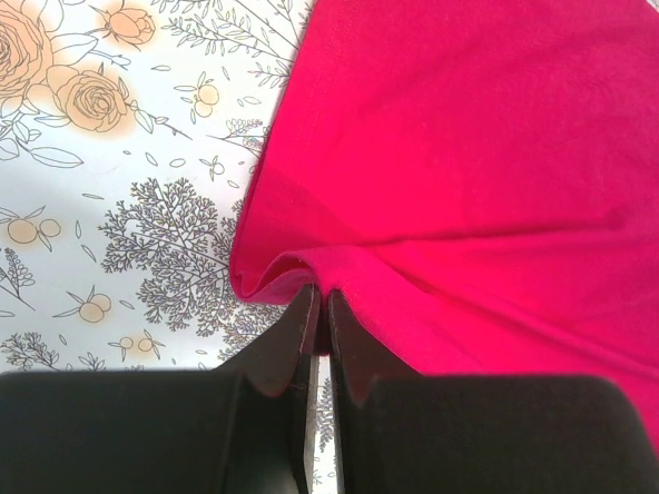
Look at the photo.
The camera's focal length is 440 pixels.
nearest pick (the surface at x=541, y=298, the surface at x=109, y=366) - The surface at x=109, y=366.
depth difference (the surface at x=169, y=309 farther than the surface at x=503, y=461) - 19.2 cm.
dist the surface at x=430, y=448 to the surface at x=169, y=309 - 21.2 cm.
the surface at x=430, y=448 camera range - 3.0 cm.
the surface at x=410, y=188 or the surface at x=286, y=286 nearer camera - The surface at x=286, y=286.
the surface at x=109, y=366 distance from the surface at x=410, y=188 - 19.6 cm.
